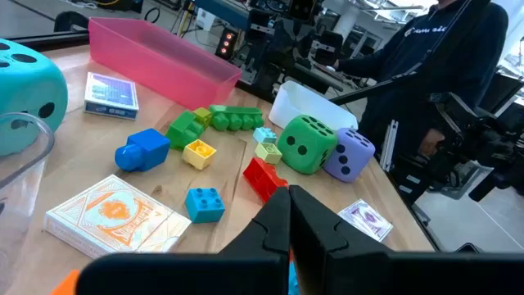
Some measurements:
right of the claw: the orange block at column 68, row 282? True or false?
False
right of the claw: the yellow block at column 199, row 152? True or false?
False
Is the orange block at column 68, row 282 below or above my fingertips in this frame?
Below
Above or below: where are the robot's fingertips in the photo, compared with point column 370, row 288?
Above
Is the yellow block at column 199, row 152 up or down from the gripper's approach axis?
Down
